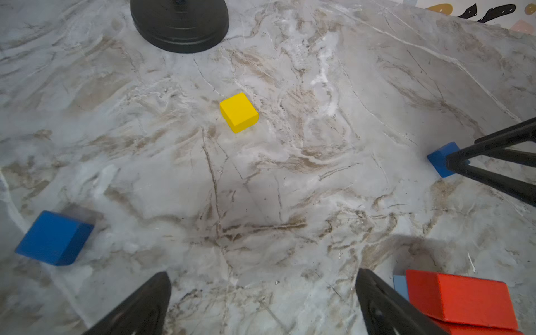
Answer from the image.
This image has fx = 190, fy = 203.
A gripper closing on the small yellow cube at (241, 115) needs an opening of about 1.2 inches.
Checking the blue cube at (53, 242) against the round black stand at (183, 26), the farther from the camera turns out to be the round black stand.
